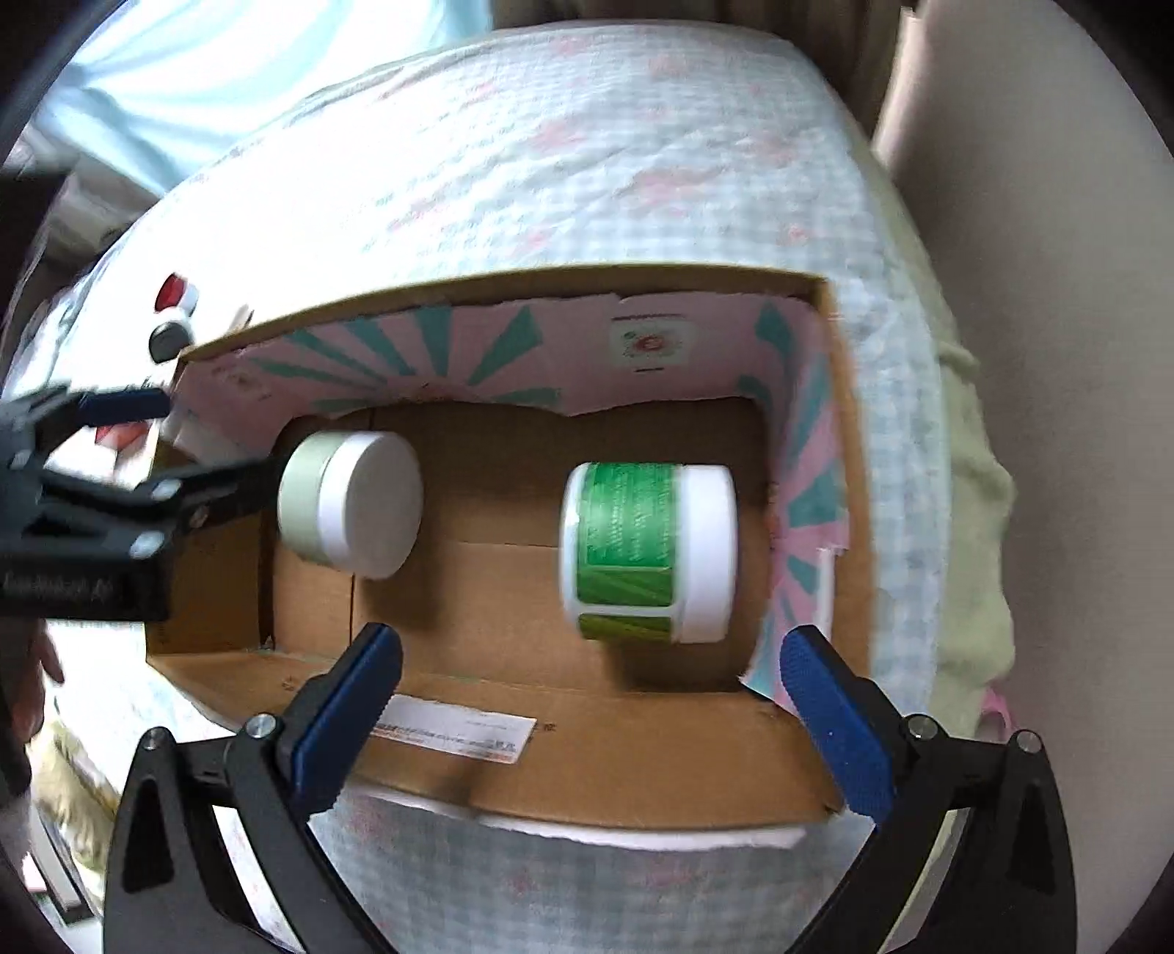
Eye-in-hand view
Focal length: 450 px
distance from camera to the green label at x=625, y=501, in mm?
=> 147 mm
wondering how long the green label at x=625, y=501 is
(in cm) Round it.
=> 5 cm
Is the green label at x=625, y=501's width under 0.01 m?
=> nope
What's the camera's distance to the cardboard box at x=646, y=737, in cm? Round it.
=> 14 cm
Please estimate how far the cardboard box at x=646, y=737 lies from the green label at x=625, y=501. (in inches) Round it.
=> 3 in
